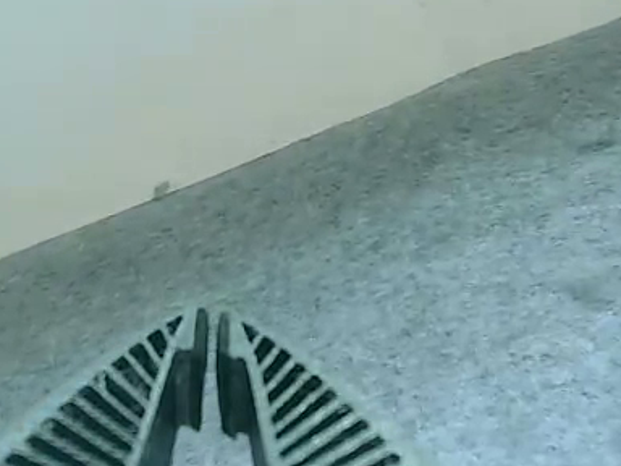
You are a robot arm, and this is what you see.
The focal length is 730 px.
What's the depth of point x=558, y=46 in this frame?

46.8 centimeters.

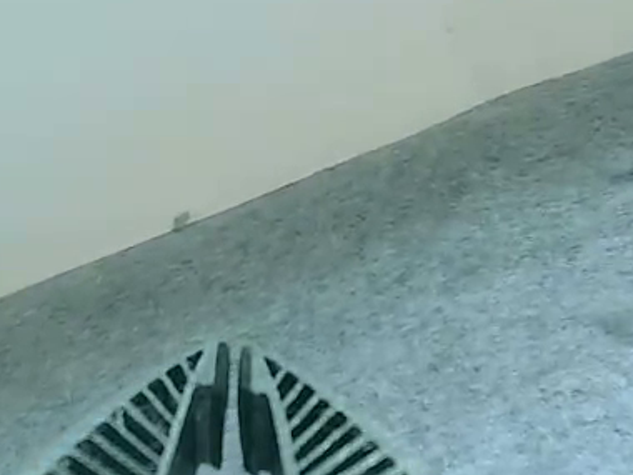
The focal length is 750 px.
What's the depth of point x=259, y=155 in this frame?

45.8 centimeters.

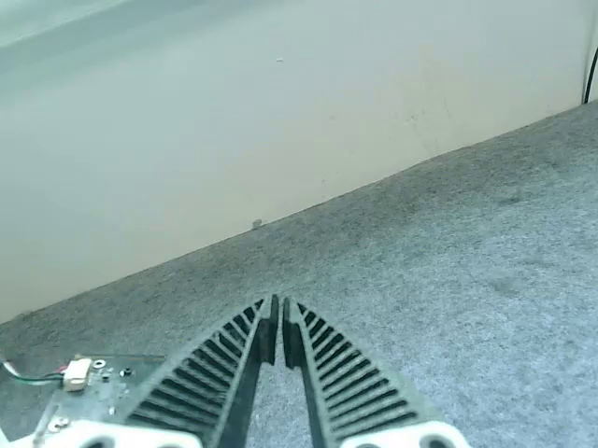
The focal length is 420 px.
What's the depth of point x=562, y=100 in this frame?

47.2 centimeters.

